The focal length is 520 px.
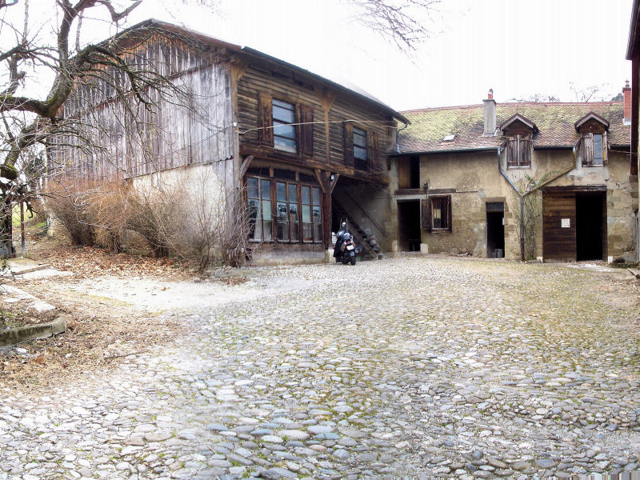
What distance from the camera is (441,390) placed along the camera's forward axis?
175 inches

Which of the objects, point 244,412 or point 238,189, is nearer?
point 244,412

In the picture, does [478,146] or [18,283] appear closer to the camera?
[18,283]

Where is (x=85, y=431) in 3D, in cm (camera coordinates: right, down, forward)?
(-163, 133, 357)

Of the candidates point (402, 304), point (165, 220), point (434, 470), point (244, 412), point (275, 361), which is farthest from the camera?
point (165, 220)

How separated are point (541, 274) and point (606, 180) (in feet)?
30.8

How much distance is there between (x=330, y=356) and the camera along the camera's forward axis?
18.1ft

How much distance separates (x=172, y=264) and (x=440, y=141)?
15139mm

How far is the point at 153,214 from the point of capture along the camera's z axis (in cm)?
1371

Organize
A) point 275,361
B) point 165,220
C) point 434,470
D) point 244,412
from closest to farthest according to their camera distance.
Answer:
point 434,470 < point 244,412 < point 275,361 < point 165,220

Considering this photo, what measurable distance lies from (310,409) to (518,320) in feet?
14.2

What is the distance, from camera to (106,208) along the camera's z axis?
45.9 ft

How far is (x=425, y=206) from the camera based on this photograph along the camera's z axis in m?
23.9

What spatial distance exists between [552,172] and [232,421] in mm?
21703

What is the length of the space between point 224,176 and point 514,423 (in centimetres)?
1255

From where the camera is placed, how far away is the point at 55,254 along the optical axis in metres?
14.8

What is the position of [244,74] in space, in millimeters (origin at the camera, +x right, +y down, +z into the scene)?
(-2243, -4922, 15303)

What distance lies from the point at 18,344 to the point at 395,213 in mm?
20240

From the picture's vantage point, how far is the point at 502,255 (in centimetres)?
2452

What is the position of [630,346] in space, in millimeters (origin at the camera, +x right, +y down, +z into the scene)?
(3430, 1170, 5748)

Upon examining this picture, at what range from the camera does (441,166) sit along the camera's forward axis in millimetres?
23848

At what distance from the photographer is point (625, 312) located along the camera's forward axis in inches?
307

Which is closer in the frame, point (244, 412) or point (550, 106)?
point (244, 412)
